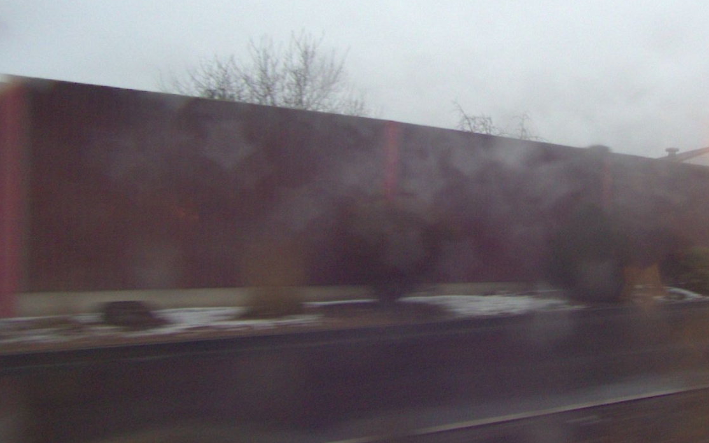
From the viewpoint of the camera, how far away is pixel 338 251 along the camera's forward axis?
11530 millimetres

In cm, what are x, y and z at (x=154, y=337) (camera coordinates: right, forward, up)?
(-240, 803, -136)

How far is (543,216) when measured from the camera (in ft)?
45.0

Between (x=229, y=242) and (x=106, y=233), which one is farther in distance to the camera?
(x=229, y=242)

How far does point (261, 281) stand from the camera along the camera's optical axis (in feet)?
32.0

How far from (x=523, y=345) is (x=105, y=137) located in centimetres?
896

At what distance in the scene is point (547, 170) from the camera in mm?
13641

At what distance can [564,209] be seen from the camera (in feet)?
45.7

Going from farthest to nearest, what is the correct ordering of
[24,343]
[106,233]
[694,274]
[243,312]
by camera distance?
[694,274]
[106,233]
[243,312]
[24,343]

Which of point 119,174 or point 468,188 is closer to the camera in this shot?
point 119,174

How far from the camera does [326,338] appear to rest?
344 inches

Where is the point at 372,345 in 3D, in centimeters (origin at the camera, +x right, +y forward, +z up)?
(32, 1060, -201)

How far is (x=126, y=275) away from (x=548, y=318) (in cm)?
687

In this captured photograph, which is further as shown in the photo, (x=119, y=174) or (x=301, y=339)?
(x=119, y=174)

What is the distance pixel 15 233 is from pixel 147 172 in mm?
1973

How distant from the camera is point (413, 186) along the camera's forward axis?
39.6 feet

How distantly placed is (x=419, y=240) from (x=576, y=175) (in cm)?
583

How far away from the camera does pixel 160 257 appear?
1046 centimetres

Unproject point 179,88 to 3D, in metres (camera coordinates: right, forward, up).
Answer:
(-2.73, 10.49, 2.03)

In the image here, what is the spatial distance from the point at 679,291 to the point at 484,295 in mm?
4643

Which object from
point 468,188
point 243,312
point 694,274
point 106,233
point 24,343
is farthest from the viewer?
point 694,274

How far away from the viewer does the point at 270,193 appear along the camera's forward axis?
36.4 ft

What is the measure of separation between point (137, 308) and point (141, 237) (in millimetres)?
1853
